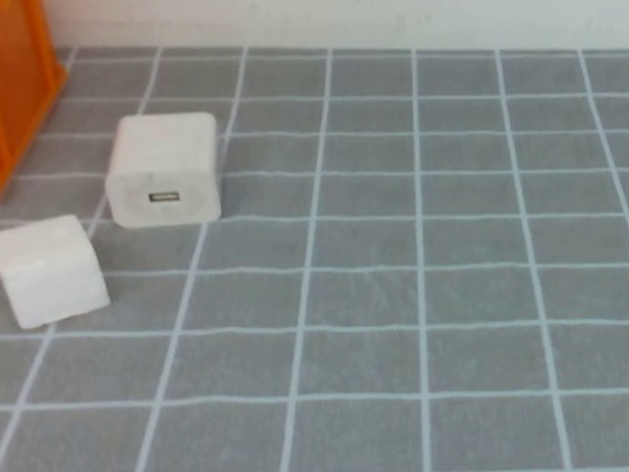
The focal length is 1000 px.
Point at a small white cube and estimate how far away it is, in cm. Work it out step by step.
Pixel: (162, 180)
Endpoints: (159, 116), (164, 225)
Span in the image = sqrt((164 - 159)^2 + (225 - 116)^2) = 109 px
Real span: about 5.6 cm
Depth = focal length * real span / span in the image = 1000 * 5.6 / 109 = 51.4 cm
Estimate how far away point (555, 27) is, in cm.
65.5
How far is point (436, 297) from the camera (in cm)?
45.7
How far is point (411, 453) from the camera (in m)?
0.384
